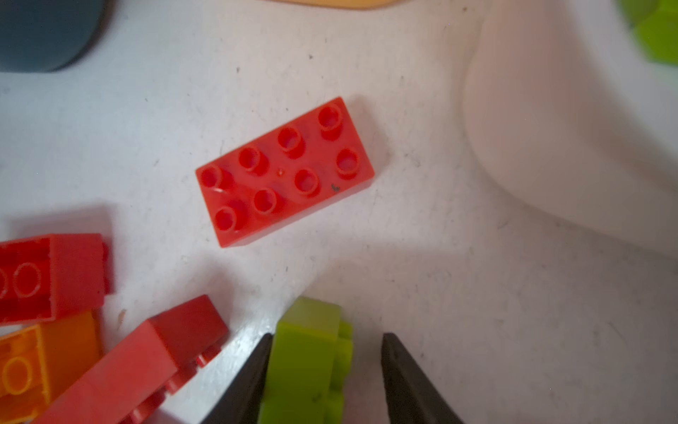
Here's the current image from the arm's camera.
[INFO] the spot at [212, 50] or the lime brick seen at [304, 363] farther away: the spot at [212, 50]
[INFO] the spot at [104, 183] depth: 4.7 inches
[INFO] camera range to the spot at [99, 33]: 5.0 inches
